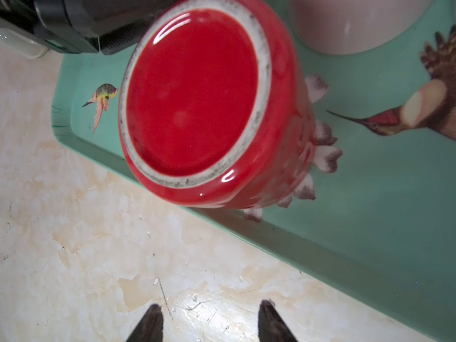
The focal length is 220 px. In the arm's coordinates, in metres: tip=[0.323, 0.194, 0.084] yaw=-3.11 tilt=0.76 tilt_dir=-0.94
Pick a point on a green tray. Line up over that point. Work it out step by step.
Green tray: at (417, 228)
Spot straight below the gripper: (260, 279)
Error right in the image ≈ 0.088 m
Error up in the image ≈ 0.035 m
Image right, in the arm's axes = (cos(yaw), sin(yaw)) = (cos(-3.11), sin(-3.11)) = (-1.000, -0.032)
Image up, in the arm's axes = (-sin(yaw), cos(yaw)) = (0.032, -1.000)
Move = error right × image right + error up × image up = 0.088 × (-1.000, -0.032) + 0.035 × (0.032, -1.000) = (-0.087, -0.038) m
Target = tip + move = (0.323, 0.194) + (-0.087, -0.038) = (0.236, 0.156) m
Distance to move = √((-0.087)² + (-0.038)²) = 0.095 m
Lined up already (within 0.02 m)? 0.095 ≥ 0.02, so no
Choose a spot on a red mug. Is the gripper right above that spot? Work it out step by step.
Red mug: at (223, 134)
Spot straight below the gripper: (260, 279)
Error right in the image ≈ 0.012 m (measured in the arm's xy plane; from this camera angle, the point appears left of the landing spot)
Error up in the image ≈ 0.069 m
Image right, in the arm's axes = (cos(yaw), sin(yaw)) = (cos(-3.11), sin(-3.11)) = (-1.000, -0.032)
Image up, in the arm's axes = (-sin(yaw), cos(yaw)) = (0.032, -1.000)
Move = error right × image right + error up × image up = 0.012 × (-1.000, -0.032) + 0.069 × (0.032, -1.000) = (-0.010, -0.069) m
Target = tip + move = (0.323, 0.194) + (-0.010, -0.069) = (0.313, 0.125) m
Distance to move = √((-0.010)² + (-0.069)²) = 0.070 m
Lined up (within 0.02 m)? 0.070 ≥ 0.02, so no
